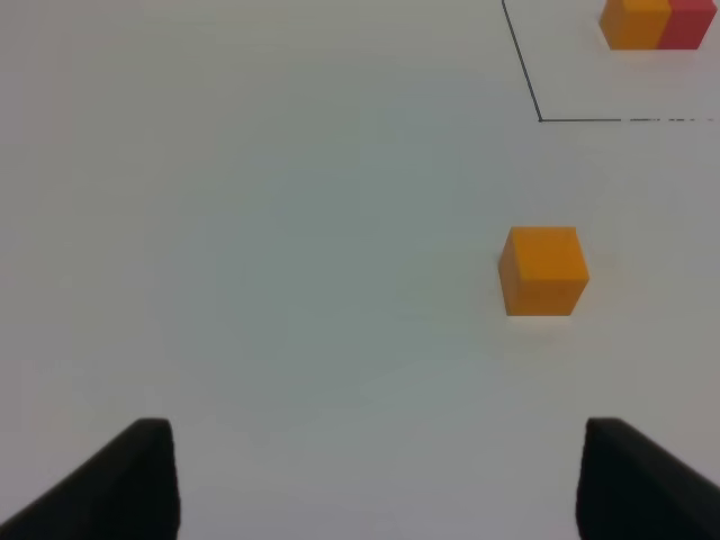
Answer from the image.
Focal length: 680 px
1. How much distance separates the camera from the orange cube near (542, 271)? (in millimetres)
379 millimetres
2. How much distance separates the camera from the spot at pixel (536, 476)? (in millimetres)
345 millimetres
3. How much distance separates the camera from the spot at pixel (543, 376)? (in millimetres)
380 millimetres
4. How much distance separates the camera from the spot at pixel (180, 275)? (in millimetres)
407 millimetres
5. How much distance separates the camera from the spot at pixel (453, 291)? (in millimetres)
412 millimetres
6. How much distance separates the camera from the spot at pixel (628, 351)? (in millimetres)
394 millimetres
